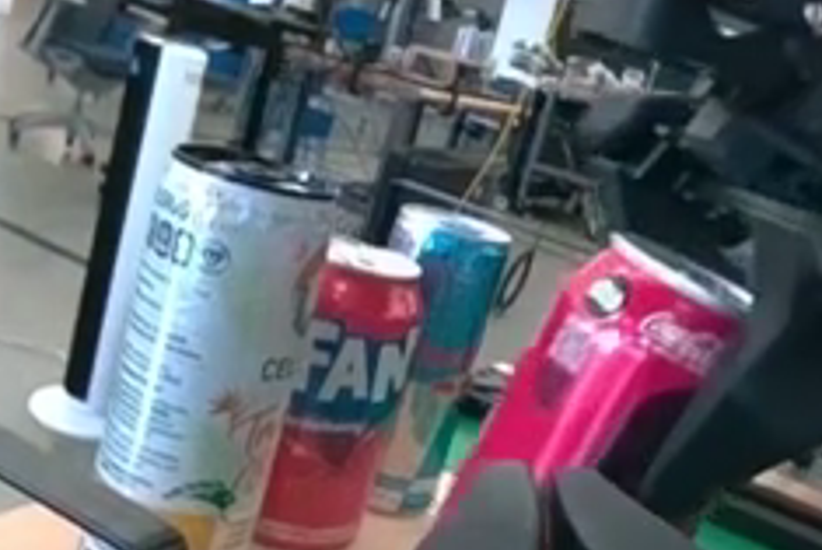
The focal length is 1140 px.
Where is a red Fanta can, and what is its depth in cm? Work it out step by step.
Location: (645, 324)
Endpoints: (530, 348), (667, 433)
Span in pixels = sqrt((667 - 530)**2 + (433 - 348)**2) = 161 px
Real span ~ 4.2 cm
Distance = focal length * real span / span in pixels = 1140 * 4.2 / 161 = 29.7 cm
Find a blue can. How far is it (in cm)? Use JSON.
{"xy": [456, 275], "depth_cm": 50.2}
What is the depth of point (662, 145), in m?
0.341
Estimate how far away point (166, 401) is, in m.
0.348
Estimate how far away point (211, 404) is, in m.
0.349
